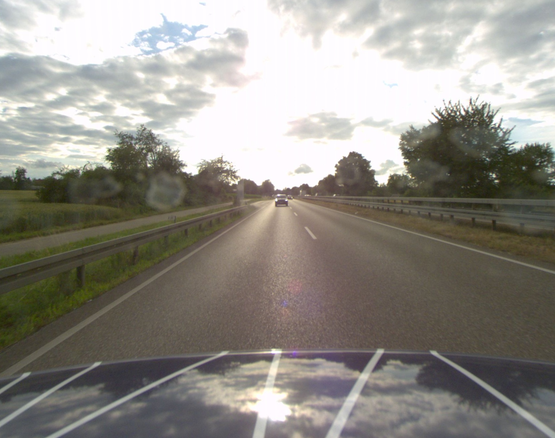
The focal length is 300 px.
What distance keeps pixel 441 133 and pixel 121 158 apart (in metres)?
31.2

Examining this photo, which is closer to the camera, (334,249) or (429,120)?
(334,249)

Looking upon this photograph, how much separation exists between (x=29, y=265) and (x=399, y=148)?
141 ft

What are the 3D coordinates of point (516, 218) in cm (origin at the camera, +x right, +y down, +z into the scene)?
(812, -3, 1023)

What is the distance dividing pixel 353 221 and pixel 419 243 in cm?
721

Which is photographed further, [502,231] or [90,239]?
[90,239]

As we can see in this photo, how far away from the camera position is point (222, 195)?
6592 centimetres

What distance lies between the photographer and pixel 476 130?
30.2 m

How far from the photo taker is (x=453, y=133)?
31280 millimetres

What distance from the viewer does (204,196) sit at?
1919 inches

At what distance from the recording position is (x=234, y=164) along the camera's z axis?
65.2 metres

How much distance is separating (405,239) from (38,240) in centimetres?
1539

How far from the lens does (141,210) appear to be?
25598 mm

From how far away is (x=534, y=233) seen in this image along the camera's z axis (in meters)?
11.0

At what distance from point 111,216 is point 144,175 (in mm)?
15299

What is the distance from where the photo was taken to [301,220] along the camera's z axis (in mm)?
18661

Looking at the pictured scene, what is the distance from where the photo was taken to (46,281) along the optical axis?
14.9ft

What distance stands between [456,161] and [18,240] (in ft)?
116

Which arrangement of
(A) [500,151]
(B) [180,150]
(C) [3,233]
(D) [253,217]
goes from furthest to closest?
(B) [180,150], (A) [500,151], (D) [253,217], (C) [3,233]

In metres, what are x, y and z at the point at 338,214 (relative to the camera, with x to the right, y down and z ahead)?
(4.44, -0.34, 21.84)

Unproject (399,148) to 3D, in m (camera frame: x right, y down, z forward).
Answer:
(17.25, -10.14, 42.04)

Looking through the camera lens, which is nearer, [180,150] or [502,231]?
[502,231]

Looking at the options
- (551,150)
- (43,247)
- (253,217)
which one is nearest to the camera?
(43,247)
